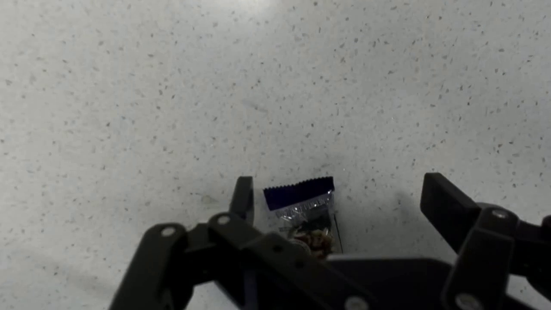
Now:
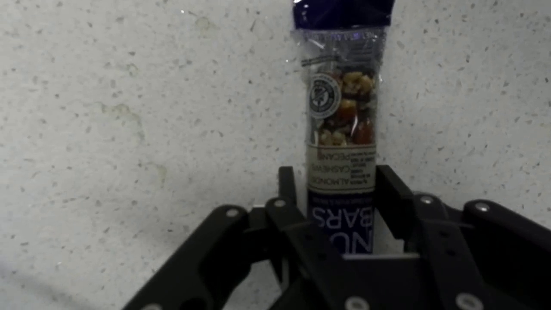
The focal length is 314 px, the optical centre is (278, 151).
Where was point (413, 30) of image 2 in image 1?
[357, 187]
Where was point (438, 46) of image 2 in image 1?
[376, 196]
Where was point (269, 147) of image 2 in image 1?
hidden
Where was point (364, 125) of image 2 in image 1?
hidden
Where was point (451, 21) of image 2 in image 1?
[383, 179]
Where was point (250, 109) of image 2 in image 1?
hidden
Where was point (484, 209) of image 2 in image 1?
on the gripper
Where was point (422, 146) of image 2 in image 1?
hidden
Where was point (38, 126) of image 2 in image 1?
[92, 281]
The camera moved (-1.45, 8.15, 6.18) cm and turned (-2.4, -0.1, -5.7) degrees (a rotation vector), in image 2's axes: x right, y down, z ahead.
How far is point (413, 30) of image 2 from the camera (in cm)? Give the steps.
Same point in image 1: (357, 187)
Lens distortion: small
With the camera's turn undone = (357, 187) rotated by (2.4, 0.1, 5.7) degrees = (354, 181)
Disparity in y = 181 - 30 = 151 px
Pixels from centre = 181 - 151 = 30 px
Depth = (focal length * move down - pixels from centre * move ahead) / disparity = (314 * 8.15 - 30 * 6.18) / 151 = (2559.1 - 185.4) / 151 = 2373.7 / 151 = 15.7 cm
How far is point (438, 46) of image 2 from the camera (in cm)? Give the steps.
Same point in image 1: (376, 196)
Lens distortion: small
With the camera's turn undone = (376, 196) rotated by (2.4, 0.1, 5.7) degrees = (372, 192)
Disparity in y = 192 - 46 = 146 px
Pixels from centre = 192 - 151 = 41 px
Depth = (focal length * move down - pixels from centre * move ahead) / disparity = (314 * 8.15 - 41 * 6.18) / 146 = (2559.1 - 253.38) / 146 = 2305.72 / 146 = 15.8 cm
